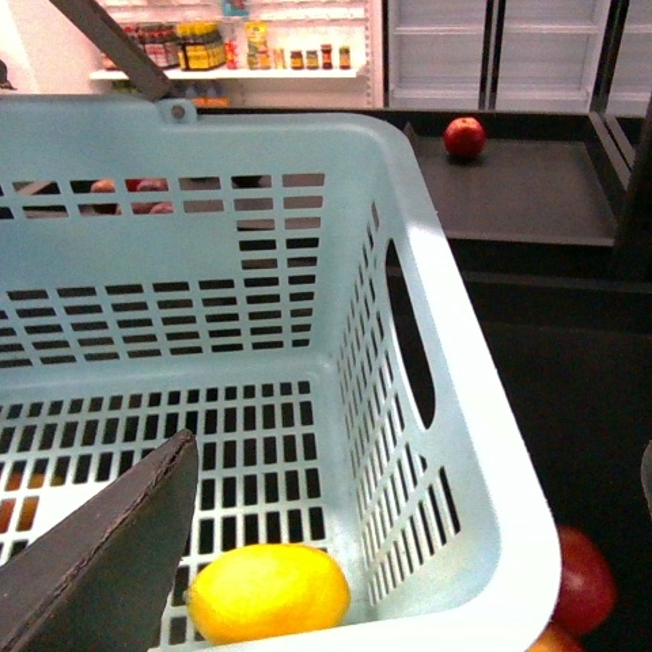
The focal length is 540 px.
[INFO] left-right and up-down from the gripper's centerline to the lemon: Left 6 cm, down 17 cm.
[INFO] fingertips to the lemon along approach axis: 8 cm.
